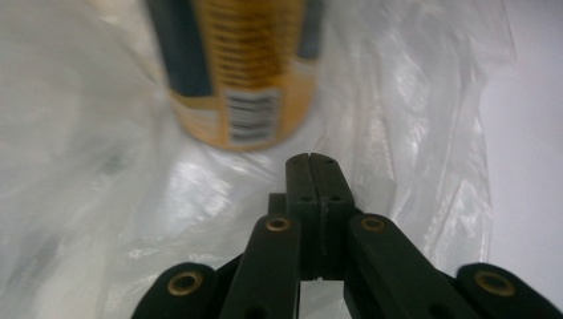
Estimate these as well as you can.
What depth does the camera see point (x=292, y=249) at?
6 cm.
Can you estimate how far point (x=373, y=219) is from point (x=205, y=273)?
Approximately 4 cm.
Say how far point (x=345, y=262) is from point (x=292, y=249).
Straight line: 2 cm.
Estimate how far from the lens point (x=325, y=196) is.
It's about 8 cm away.
How much larger is the depth of point (x=352, y=221) than that of point (x=487, y=289)?
Approximately 2 cm.
What is the true 3D distance from point (x=352, y=221) to point (x=325, y=196)?
I get 1 cm.
